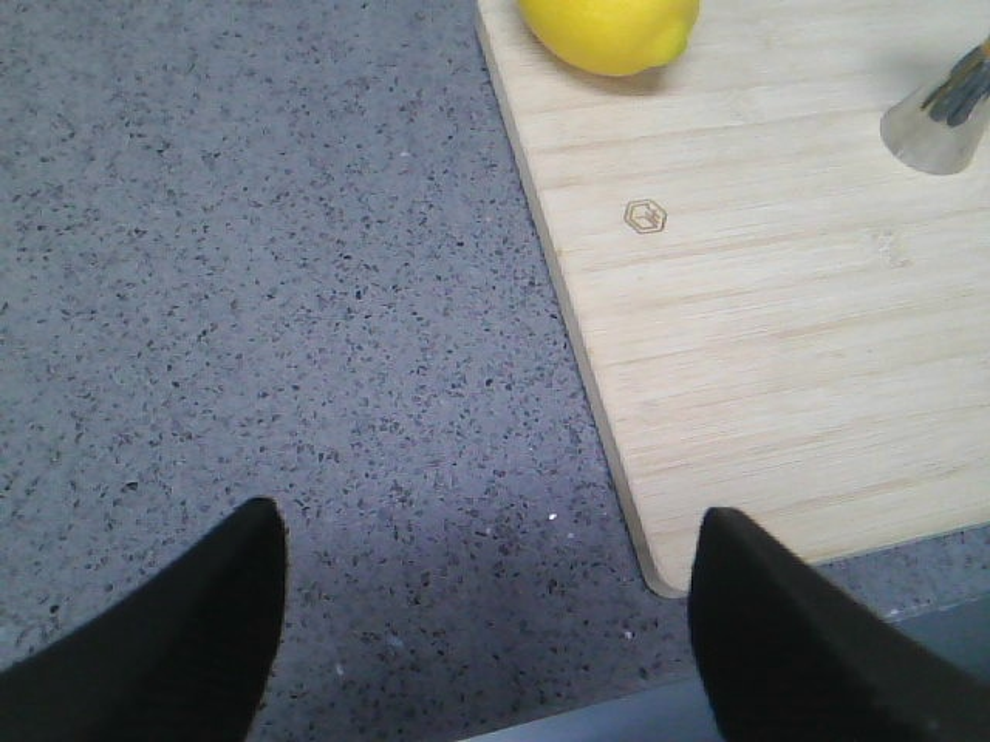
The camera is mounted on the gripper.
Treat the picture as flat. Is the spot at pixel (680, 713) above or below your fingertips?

Below

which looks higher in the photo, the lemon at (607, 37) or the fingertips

The lemon at (607, 37)

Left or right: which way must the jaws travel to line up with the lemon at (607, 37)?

Right

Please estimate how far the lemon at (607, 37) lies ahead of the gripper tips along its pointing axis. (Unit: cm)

About 22.0 cm

